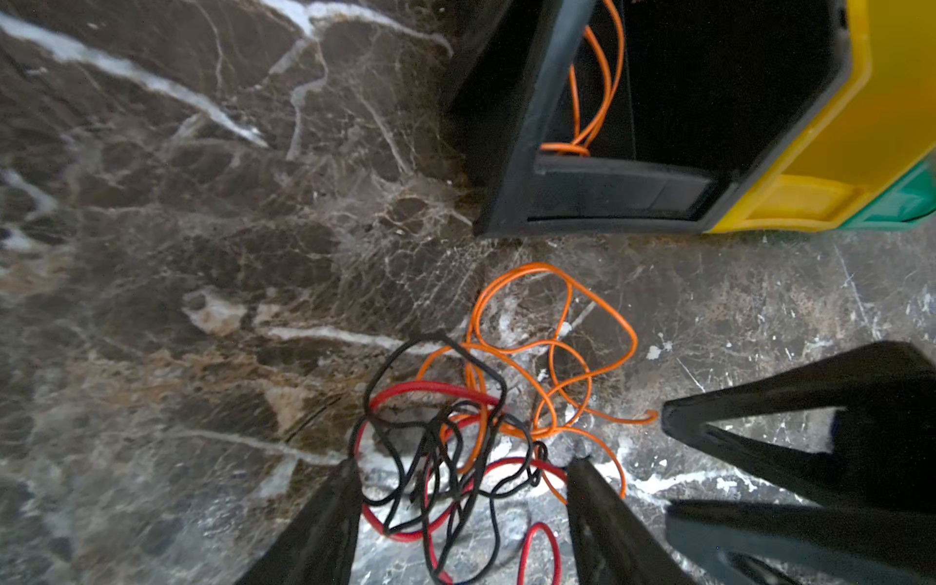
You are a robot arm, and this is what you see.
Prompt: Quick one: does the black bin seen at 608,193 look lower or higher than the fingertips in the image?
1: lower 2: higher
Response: 2

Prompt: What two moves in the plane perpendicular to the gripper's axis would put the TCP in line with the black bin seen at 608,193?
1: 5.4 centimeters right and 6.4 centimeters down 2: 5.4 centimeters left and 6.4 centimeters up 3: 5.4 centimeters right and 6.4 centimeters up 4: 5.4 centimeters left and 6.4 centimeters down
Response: 3

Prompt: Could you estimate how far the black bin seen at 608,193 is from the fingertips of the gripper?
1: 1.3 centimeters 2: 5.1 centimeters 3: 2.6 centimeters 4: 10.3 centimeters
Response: 4

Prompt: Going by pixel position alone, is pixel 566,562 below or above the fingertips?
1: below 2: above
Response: 1

